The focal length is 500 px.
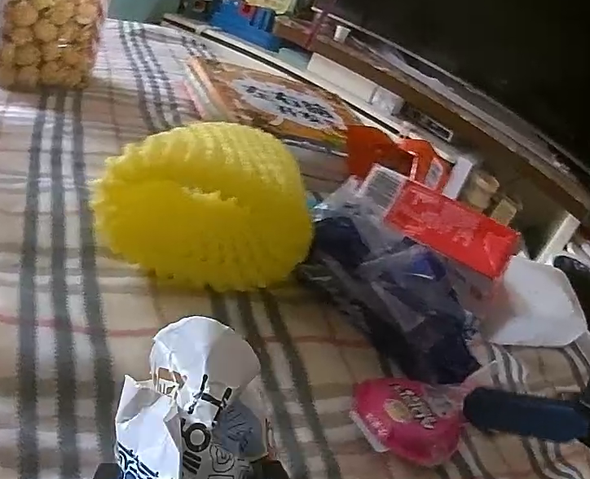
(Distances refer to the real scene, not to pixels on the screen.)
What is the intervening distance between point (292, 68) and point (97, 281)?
1.50 meters

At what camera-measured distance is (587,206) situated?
4.191 ft

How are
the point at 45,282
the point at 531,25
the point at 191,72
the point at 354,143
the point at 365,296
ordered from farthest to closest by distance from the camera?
the point at 531,25
the point at 191,72
the point at 354,143
the point at 365,296
the point at 45,282

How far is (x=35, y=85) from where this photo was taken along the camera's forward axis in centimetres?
34.2

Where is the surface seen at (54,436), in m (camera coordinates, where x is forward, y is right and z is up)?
(0.133, -0.073, -0.059)

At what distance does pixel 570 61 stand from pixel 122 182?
1.54 m

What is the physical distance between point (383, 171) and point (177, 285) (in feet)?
0.41

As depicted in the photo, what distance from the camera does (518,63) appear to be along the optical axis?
4.568 ft

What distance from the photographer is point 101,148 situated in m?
0.29

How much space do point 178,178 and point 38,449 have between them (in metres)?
0.10

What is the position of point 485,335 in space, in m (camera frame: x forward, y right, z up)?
(0.274, 0.112, -0.049)

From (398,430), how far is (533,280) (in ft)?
0.53

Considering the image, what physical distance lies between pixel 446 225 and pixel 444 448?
0.11m

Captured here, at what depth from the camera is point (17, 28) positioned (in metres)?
0.31

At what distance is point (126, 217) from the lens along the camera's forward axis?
18.4cm

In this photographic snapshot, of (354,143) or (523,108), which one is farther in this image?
(523,108)

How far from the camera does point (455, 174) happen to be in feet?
4.67

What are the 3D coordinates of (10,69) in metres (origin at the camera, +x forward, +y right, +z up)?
(0.325, -0.204, 0.141)

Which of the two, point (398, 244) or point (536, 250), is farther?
point (536, 250)

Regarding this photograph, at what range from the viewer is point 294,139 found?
0.35 metres

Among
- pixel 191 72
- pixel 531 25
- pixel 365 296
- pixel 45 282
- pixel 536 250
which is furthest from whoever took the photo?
pixel 536 250

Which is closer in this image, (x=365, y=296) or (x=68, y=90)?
(x=365, y=296)

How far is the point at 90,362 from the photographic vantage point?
0.512ft
